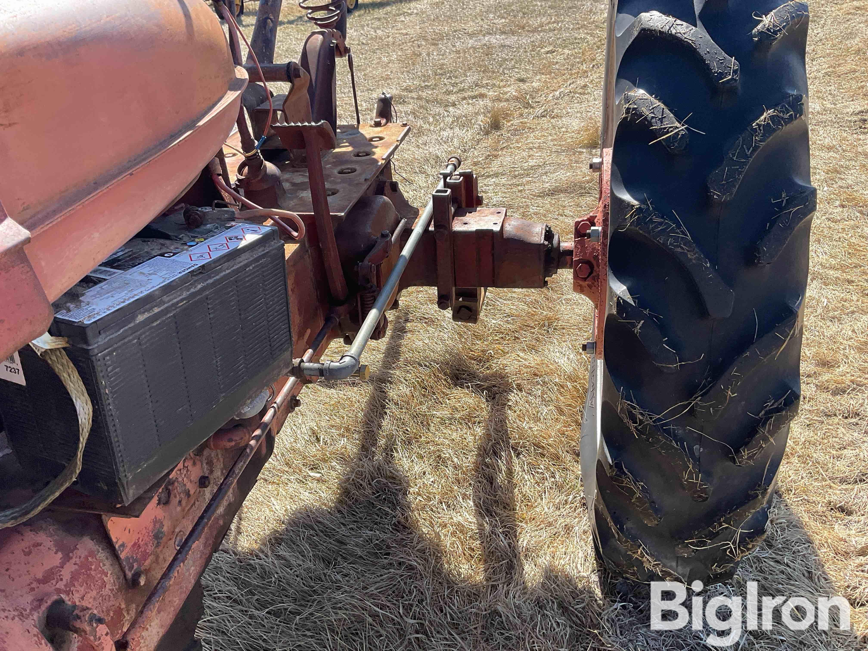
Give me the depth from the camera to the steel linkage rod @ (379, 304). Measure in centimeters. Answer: Roughly 181.5 centimeters.
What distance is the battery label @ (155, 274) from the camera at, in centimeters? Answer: Roughly 142.6 centimeters from the viewpoint.
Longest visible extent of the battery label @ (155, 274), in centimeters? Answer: I'd say 29.6 centimeters.
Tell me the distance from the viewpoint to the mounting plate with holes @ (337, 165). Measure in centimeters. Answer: Roughly 222.6 centimeters.
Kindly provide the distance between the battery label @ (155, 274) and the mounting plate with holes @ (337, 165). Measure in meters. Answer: It's about 0.859 meters.
